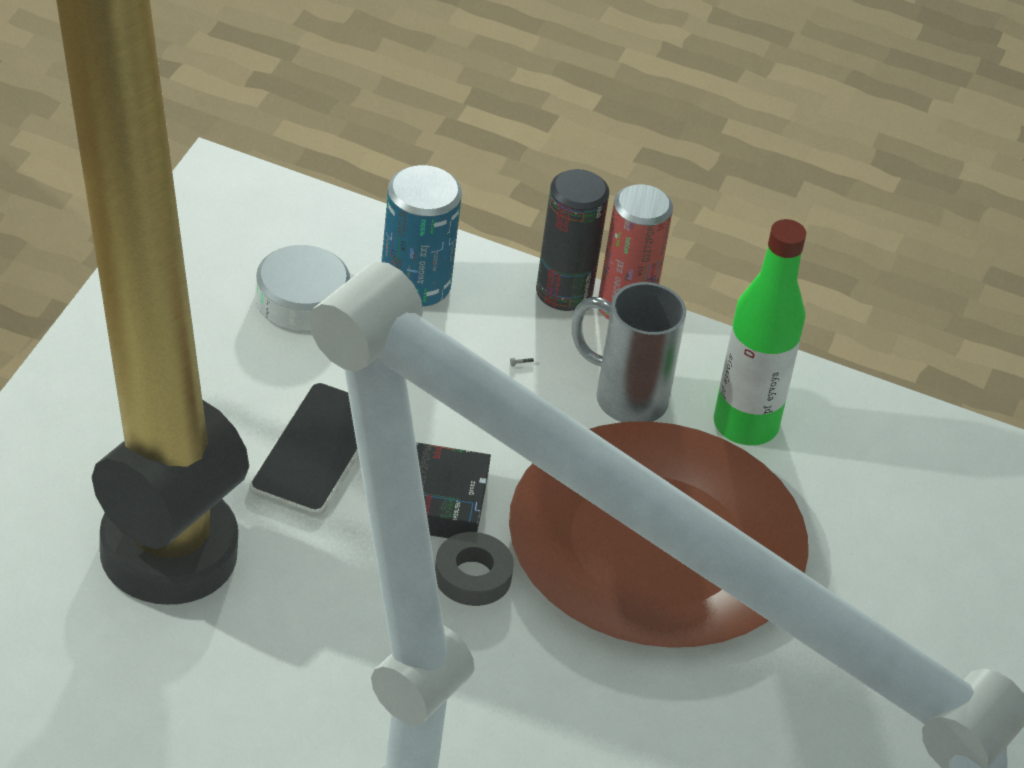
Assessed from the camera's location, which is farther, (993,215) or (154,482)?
(993,215)

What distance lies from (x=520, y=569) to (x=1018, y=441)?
48.9cm

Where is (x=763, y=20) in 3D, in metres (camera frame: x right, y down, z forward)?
(0.380, -0.550, 4.564)

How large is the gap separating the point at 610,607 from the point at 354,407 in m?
0.52

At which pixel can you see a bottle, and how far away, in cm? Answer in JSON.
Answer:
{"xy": [763, 343], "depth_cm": 258.5}

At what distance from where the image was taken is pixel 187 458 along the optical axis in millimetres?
2401

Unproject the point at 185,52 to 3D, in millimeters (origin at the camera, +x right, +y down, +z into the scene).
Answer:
(-474, -481, 4378)

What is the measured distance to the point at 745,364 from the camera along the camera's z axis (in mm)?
2610

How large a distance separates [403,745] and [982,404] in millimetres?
1922

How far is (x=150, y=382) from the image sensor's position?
2.34 m

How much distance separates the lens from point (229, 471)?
2.44 meters

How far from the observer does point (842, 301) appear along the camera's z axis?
4144mm

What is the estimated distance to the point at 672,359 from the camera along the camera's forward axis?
2.64m

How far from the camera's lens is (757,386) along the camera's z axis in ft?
8.60

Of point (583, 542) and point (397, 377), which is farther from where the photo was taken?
point (583, 542)

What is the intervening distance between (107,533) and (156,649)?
108 mm

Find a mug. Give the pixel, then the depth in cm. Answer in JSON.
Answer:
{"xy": [635, 349], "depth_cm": 261.5}

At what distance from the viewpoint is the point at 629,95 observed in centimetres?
440.8

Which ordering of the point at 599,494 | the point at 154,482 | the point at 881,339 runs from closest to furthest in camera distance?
the point at 599,494 → the point at 154,482 → the point at 881,339
